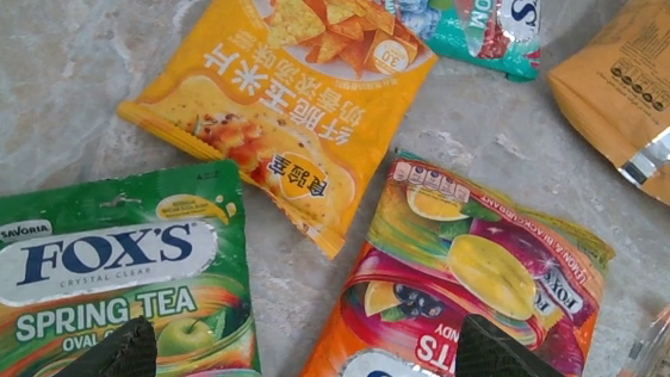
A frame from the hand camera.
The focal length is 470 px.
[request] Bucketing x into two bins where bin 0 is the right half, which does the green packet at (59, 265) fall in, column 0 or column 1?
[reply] column 1
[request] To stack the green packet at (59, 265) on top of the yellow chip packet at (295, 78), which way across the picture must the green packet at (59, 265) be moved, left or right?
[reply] right
